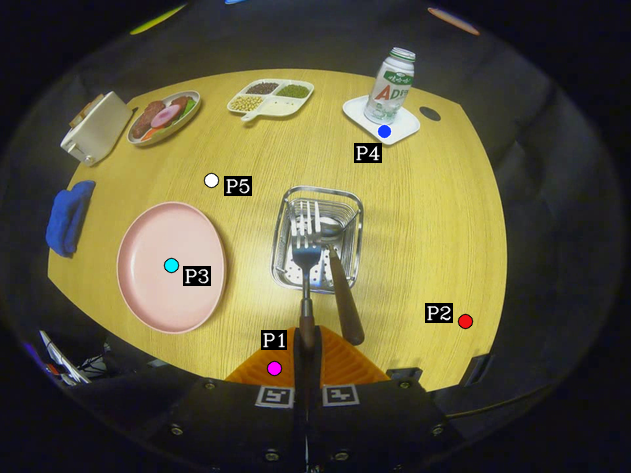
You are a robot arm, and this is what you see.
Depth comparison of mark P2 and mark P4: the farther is mark P4.
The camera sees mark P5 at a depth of 32cm.
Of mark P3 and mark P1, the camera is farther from mark P3.
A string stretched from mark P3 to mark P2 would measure 48cm.
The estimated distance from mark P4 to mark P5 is 33cm.
